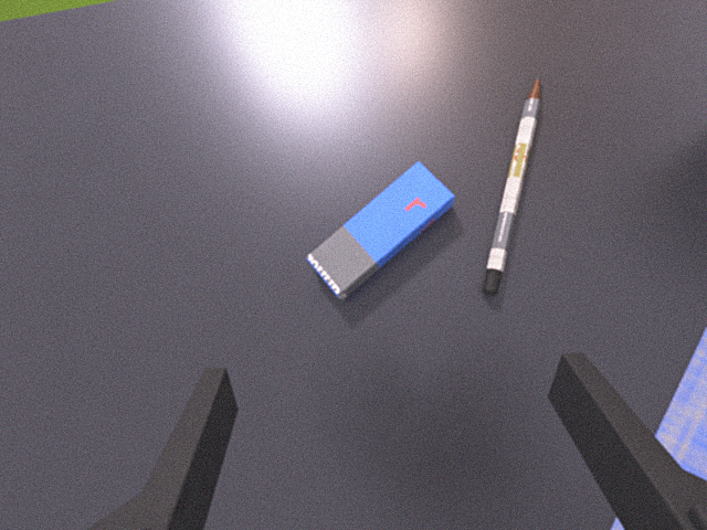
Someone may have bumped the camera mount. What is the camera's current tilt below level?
Around 75 deg
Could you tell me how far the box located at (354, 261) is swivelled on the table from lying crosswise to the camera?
Around 40 deg
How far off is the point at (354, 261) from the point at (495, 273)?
Around 7.2 centimetres
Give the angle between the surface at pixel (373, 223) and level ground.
Around 0 deg
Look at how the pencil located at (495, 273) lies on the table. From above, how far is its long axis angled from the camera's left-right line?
Around 74 deg
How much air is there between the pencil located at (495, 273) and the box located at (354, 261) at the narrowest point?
Around 2.5 centimetres
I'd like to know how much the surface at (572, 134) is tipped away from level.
Around 0 deg
